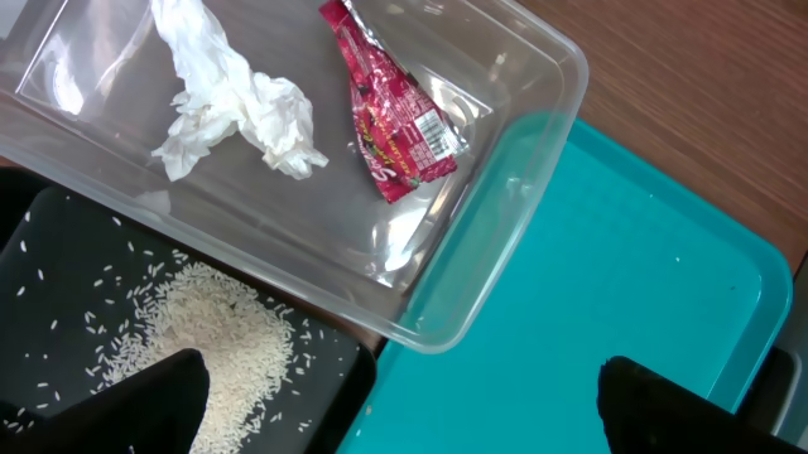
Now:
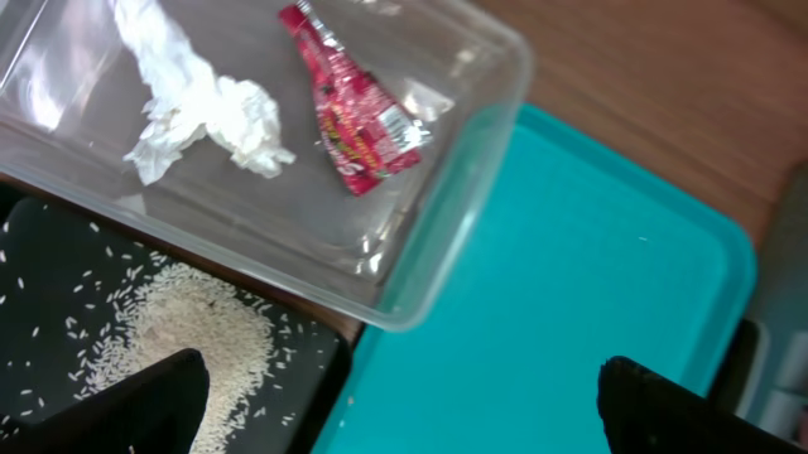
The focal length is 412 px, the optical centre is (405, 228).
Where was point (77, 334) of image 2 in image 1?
[95, 329]
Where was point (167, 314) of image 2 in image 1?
[187, 314]
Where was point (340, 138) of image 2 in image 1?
[374, 141]
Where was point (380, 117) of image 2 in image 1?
[417, 122]
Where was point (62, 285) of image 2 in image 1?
[82, 279]
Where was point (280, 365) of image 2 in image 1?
[299, 370]
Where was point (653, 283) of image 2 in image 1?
[684, 305]
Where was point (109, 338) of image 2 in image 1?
[127, 335]
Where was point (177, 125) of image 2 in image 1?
[208, 121]
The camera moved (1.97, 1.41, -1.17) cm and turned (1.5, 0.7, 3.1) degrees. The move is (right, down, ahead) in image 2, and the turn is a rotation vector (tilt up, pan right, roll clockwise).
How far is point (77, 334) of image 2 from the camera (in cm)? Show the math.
In image 1: (95, 329)
Lens distortion: small
Corrected for the turn = (95, 329) rotated by (-1.5, -0.7, -3.1) degrees = (91, 359)
Shift in y = 359 - 334 = 25 px
Pixels from centre = 359 - 228 = 131 px
Depth = (focal length * move down - pixels from centre * move ahead) / shift = (412 * 1.41 - 131 * (-1.17)) / 25 = (580.92 - (-153.27)) / 25 = 734.19 / 25 = 29.4 cm
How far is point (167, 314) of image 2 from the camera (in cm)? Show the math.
In image 1: (187, 314)
Lens distortion: small
Corrected for the turn = (187, 314) rotated by (-1.5, -0.7, -3.1) degrees = (184, 338)
Shift in y = 338 - 314 = 24 px
Pixels from centre = 338 - 228 = 110 px
Depth = (focal length * move down - pixels from centre * move ahead) / shift = (412 * 1.41 - 110 * (-1.17)) / 24 = (580.92 - (-128.7)) / 24 = 709.62 / 24 = 29.6 cm
